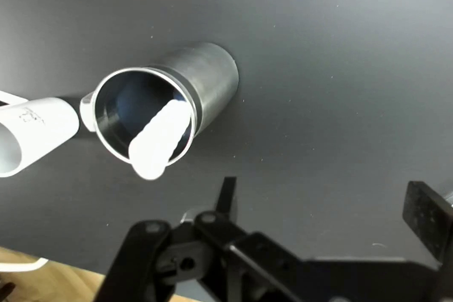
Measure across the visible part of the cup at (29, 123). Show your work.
True size ≈ 8.1 cm
Edge pixels: (25, 102), (36, 160)
Size in the image = √((36 − 25)² + (160 − 102)²) = 59 px
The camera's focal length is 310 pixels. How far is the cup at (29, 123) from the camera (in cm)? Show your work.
Distance = focal length × true size / size in the image = 310 × 8.1 / 59 = 42.6 cm
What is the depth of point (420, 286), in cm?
8.6
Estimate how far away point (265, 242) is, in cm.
9.4
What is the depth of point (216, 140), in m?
0.499
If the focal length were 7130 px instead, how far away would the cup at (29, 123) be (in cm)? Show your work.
Distance = focal length × true size / size in the image = 7130 × 8.1 / 59 = 978.9 cm
